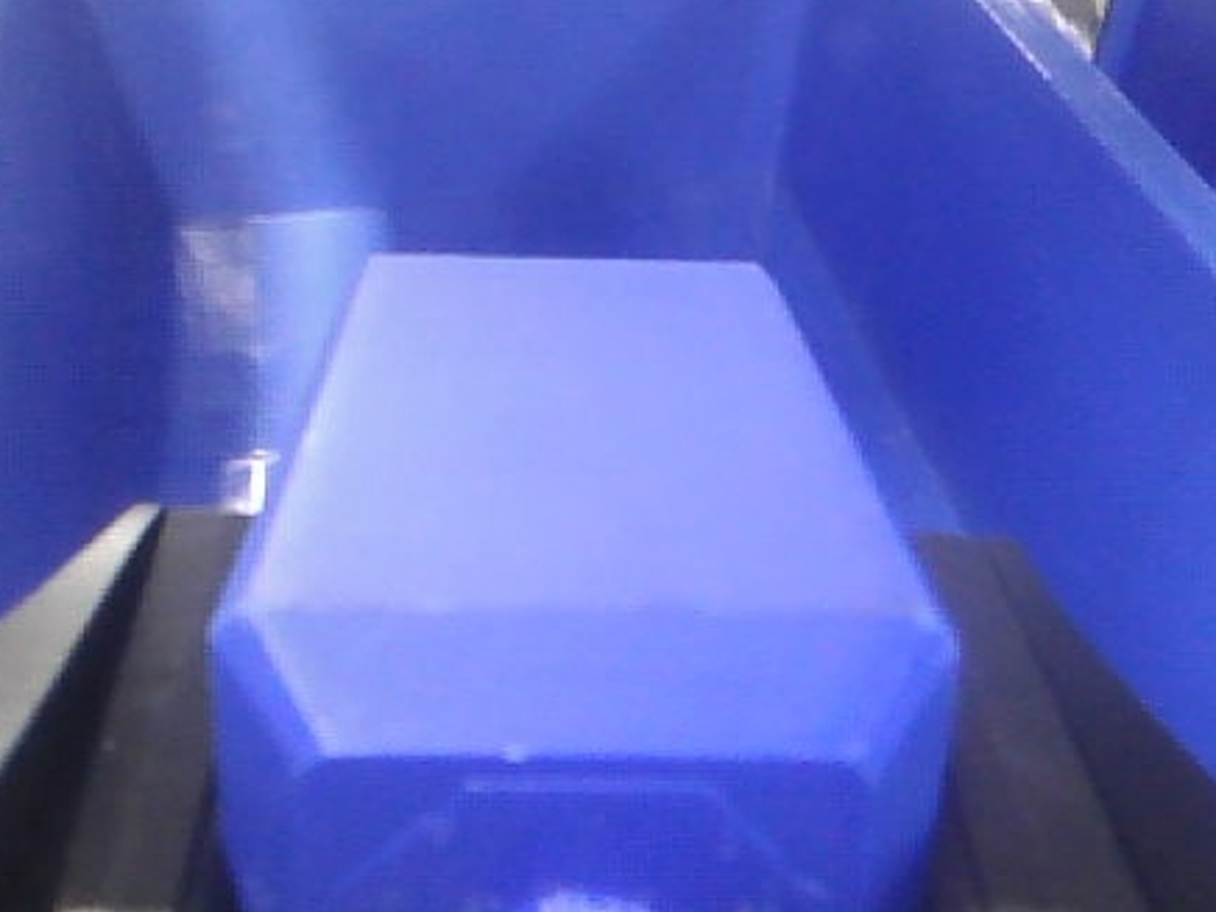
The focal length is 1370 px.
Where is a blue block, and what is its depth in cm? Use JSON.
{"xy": [575, 628], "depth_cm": 7.6}
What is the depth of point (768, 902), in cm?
7.4
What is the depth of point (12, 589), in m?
0.384
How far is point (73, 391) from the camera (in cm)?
47.8
